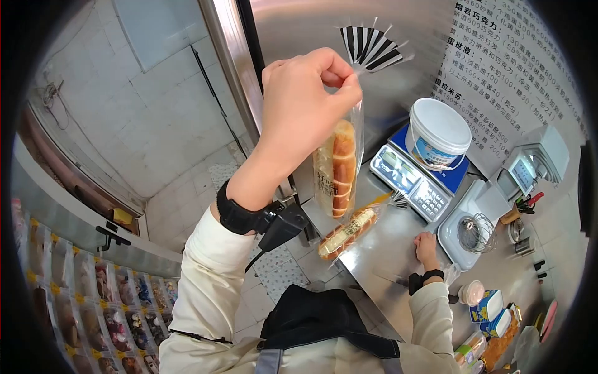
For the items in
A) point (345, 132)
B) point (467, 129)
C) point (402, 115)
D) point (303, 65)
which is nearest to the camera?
point (303, 65)

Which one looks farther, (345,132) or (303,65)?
(345,132)

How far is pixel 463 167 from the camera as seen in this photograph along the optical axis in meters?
0.557

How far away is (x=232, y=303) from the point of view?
211 mm

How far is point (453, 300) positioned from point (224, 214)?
28.65 inches

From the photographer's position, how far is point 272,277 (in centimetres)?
125.8

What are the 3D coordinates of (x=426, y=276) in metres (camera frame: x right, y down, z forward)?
(0.337, 0.238, 0.399)

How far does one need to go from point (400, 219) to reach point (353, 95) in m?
0.568

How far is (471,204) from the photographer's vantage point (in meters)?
0.526

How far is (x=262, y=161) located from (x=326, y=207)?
0.741 ft

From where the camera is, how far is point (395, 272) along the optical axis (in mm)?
558

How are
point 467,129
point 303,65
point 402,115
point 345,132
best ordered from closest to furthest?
point 303,65, point 345,132, point 467,129, point 402,115

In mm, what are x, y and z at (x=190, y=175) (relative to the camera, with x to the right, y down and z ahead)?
(-1175, -143, 1752)

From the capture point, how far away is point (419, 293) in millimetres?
359

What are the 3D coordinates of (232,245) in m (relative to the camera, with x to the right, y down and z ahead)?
(-0.079, 0.064, 0.202)

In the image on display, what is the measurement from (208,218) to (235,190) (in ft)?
0.196

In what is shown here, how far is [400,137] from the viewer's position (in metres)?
0.629

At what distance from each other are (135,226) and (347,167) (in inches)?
88.68

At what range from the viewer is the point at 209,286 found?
0.192m

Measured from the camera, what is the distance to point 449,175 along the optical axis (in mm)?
540

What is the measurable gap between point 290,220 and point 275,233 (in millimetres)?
26

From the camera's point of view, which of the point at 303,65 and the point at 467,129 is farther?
the point at 467,129
